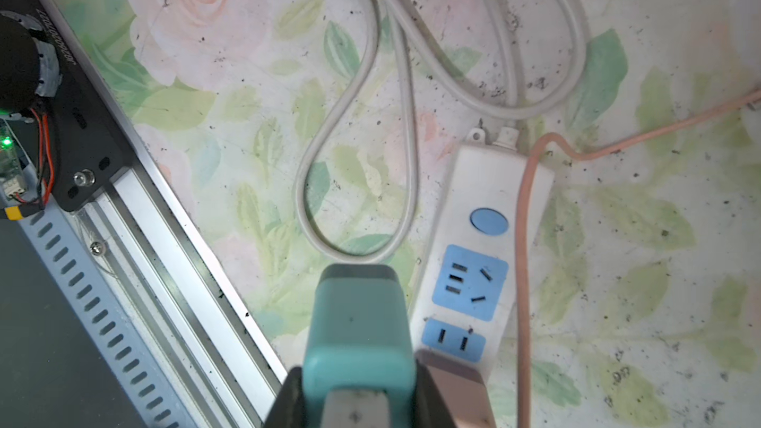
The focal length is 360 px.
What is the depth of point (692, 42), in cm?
19.2
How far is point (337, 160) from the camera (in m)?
0.233
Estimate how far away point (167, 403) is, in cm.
27.6
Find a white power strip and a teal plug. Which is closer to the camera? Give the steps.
White power strip: at (481, 185), depth ≈ 19.0 cm
Teal plug: at (358, 328), depth ≈ 8.7 cm
Compare the depths: 8.7 < 19.0
Closer: teal plug
